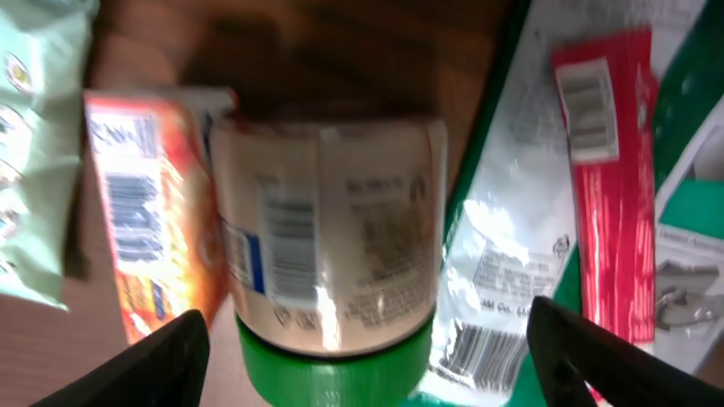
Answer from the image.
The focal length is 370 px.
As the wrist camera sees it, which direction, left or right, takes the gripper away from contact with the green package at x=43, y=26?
right
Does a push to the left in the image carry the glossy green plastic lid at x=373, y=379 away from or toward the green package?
toward
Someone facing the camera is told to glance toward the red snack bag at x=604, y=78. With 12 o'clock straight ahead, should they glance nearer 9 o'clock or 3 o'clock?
9 o'clock
